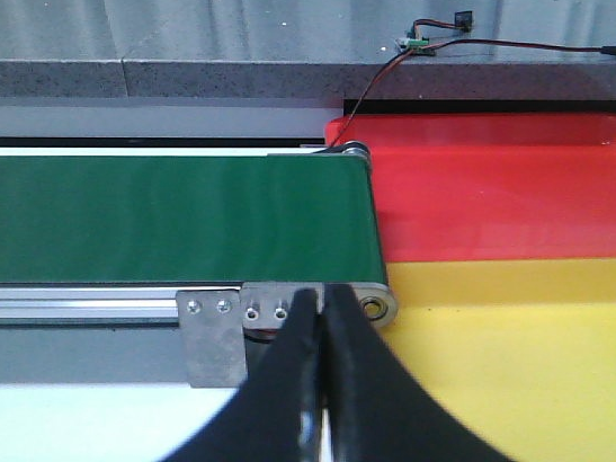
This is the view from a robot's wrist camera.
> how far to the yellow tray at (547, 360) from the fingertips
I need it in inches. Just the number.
10.3
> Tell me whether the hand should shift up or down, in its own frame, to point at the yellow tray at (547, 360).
down
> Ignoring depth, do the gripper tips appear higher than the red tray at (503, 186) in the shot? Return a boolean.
false
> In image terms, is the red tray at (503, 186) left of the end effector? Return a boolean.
false
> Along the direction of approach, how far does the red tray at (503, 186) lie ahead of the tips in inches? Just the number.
15.0
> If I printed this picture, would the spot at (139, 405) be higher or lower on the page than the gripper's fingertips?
lower
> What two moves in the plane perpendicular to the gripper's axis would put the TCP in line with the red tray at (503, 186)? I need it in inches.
right by 6.5 / down by 4.6
